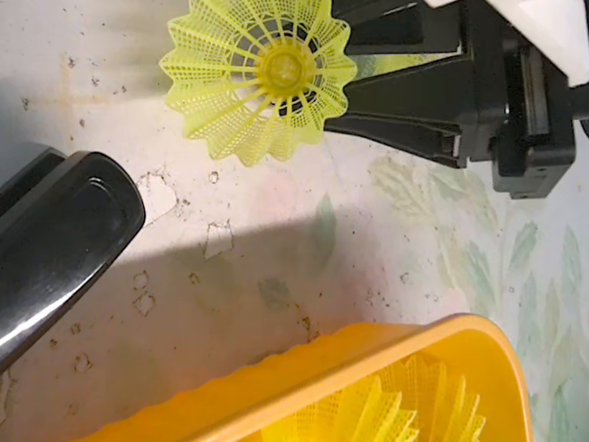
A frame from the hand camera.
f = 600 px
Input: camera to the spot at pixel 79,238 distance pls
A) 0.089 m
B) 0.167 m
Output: B)
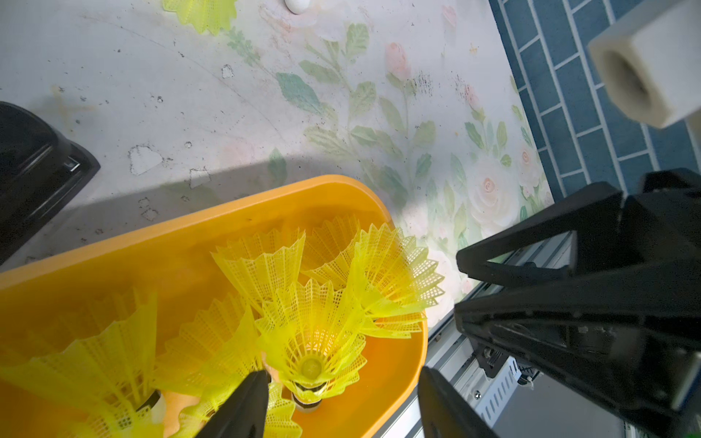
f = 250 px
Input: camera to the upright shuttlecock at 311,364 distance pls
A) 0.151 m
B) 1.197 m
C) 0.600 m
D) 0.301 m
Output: A)
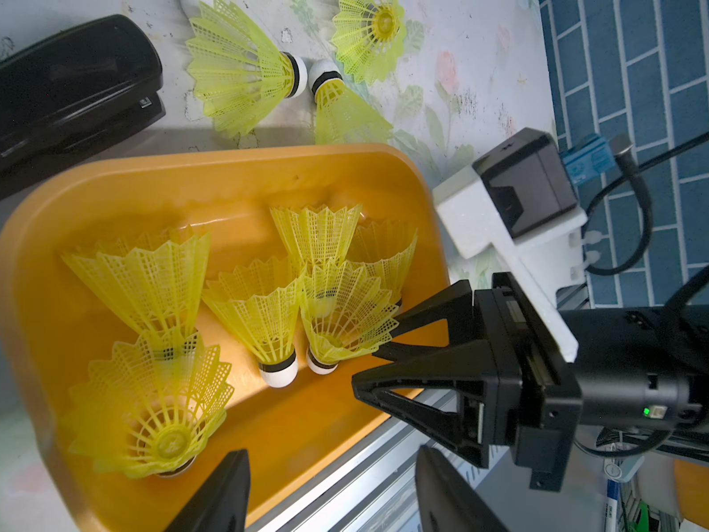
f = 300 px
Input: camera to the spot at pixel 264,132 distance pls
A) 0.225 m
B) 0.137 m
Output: A)
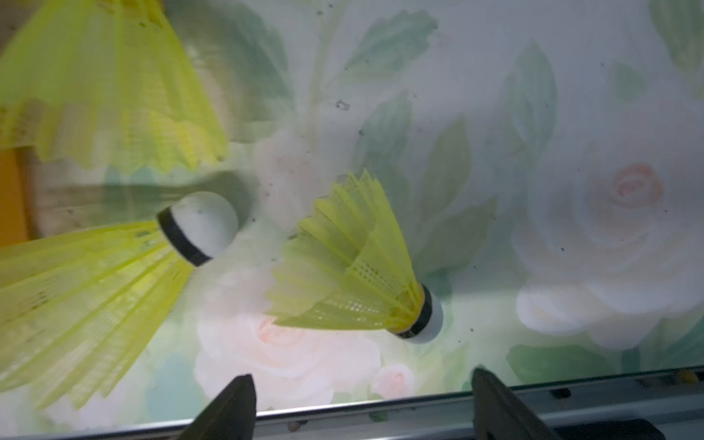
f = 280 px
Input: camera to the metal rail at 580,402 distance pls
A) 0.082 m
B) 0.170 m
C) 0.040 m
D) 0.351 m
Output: B)
